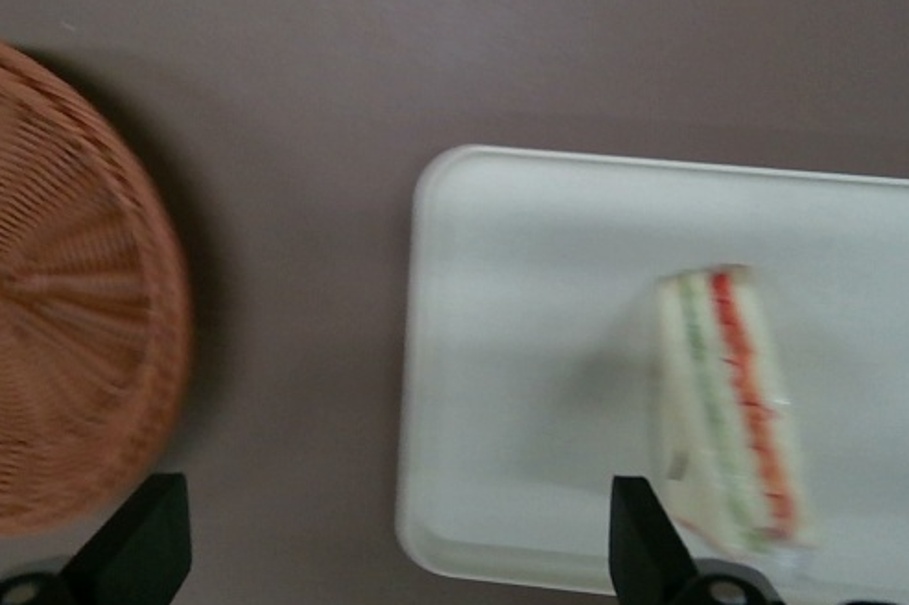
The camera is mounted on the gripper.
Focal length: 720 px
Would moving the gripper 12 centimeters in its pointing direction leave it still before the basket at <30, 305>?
yes

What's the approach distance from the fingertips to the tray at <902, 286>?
approx. 22.4 centimeters

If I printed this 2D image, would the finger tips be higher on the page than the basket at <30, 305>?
no

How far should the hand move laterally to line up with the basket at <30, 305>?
24.5 centimeters left

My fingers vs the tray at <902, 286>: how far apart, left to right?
25.5 centimeters right

